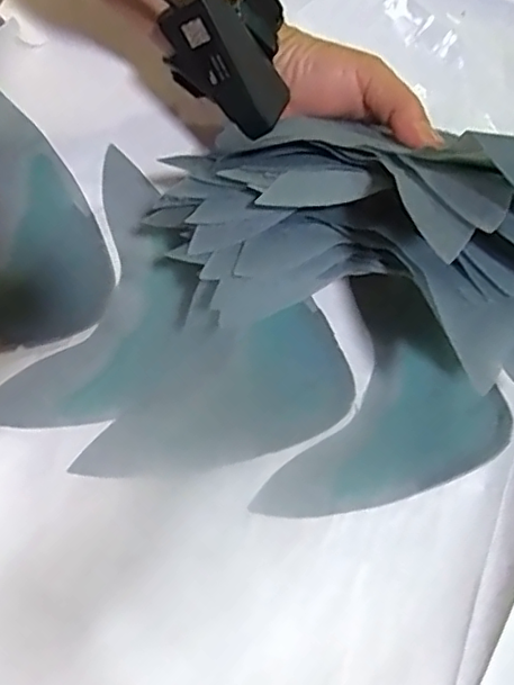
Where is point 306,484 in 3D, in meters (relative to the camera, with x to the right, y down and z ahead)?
(0.027, 0.076, 0.351)

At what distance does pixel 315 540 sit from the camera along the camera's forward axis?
340mm

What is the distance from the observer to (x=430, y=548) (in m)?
0.334

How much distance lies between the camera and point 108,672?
319 millimetres

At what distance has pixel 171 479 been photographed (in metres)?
0.352

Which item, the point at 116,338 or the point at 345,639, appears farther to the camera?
the point at 116,338

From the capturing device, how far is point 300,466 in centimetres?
35.5

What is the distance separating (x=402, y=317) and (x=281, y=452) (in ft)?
0.349

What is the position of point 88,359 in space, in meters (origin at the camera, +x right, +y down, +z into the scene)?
(-0.094, 0.010, 0.371)

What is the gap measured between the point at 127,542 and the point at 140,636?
1.78 inches

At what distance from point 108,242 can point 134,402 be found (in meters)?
0.097

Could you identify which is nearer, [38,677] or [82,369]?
[38,677]

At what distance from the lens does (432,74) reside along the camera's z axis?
41.7cm

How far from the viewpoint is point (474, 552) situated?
33.0 cm

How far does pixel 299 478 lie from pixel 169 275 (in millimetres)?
138

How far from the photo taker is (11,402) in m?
0.362

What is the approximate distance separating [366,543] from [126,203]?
24.0 cm

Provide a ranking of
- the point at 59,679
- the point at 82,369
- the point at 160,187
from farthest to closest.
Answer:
the point at 160,187
the point at 82,369
the point at 59,679

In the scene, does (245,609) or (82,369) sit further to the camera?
(82,369)

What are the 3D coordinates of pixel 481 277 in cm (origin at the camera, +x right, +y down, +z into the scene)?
(9.7, -2.8, 28.0)

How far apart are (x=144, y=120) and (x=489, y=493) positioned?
0.301m

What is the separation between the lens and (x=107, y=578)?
1.103 feet

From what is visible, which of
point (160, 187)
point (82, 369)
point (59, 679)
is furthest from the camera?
point (160, 187)
